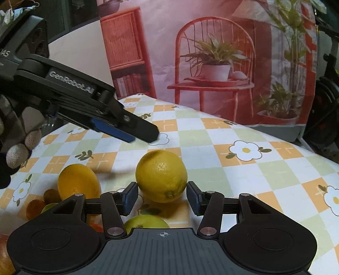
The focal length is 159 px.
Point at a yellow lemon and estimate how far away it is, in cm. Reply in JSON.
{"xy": [161, 176], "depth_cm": 13.3}
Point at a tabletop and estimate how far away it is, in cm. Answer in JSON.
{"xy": [243, 169], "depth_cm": 20.2}
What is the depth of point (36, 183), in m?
0.230
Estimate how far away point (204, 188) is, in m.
0.187
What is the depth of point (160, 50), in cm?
64.5
